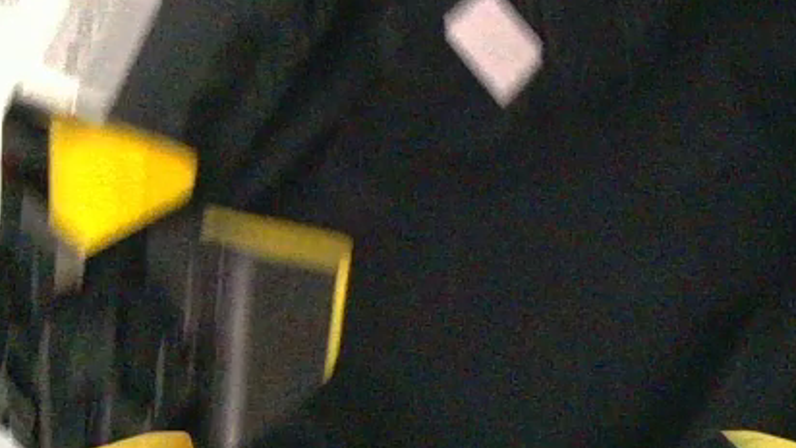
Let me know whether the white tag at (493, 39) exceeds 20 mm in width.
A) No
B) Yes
B)
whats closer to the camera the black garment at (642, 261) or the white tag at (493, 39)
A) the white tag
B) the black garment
B)
